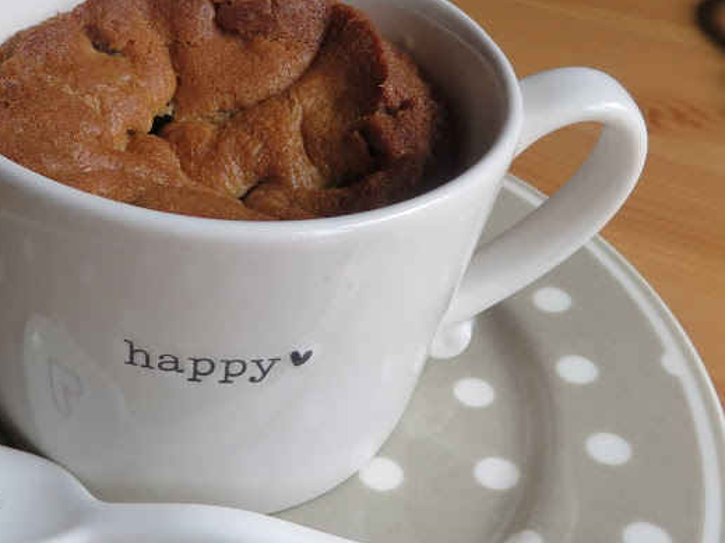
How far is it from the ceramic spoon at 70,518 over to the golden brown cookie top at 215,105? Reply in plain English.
Straight-line distance, the ceramic spoon at 70,518 to the golden brown cookie top at 215,105: 78 millimeters.
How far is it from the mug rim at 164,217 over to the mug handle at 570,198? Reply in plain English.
Straight-line distance, the mug rim at 164,217 to the mug handle at 570,198: 89 millimeters.
